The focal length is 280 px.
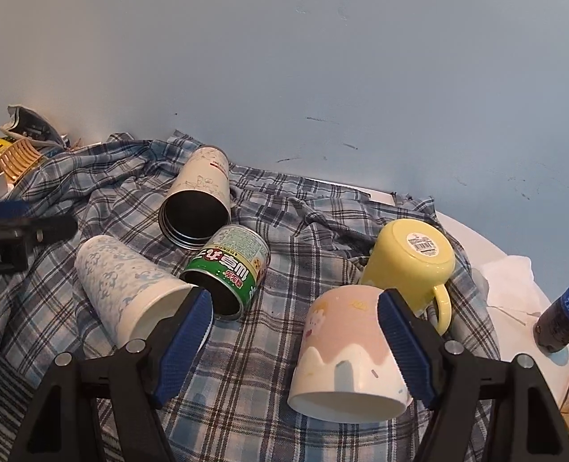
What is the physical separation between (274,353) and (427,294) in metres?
0.148

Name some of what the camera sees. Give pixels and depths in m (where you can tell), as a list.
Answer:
- yellow mug [412,261]: 0.217 m
- pink-and-white mug [346,358]: 0.150 m
- green-label can [228,269]: 0.222 m
- white table [519,340]
- plaid cloth [249,366]: 0.213 m
- beige tumbler [200,197]

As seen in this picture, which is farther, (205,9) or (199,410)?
(205,9)

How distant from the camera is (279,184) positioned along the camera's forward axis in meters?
0.462

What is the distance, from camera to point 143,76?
402 mm

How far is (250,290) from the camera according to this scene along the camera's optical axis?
23.9 centimetres

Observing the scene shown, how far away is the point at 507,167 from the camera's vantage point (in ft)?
1.389

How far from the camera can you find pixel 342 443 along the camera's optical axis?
6.49 inches

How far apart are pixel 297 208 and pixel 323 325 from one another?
24.1 cm

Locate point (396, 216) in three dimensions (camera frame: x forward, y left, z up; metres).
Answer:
(0.388, -0.168, 0.021)

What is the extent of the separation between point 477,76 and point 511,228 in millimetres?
394

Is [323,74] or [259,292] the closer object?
[259,292]

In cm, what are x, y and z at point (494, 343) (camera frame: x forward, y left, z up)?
(19.2, -20.2, -11.3)

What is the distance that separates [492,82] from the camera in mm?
329

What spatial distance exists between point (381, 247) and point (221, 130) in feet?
1.181

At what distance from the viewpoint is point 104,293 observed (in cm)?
16.1

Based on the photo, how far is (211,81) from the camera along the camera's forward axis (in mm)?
407

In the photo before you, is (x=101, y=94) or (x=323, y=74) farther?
(x=101, y=94)
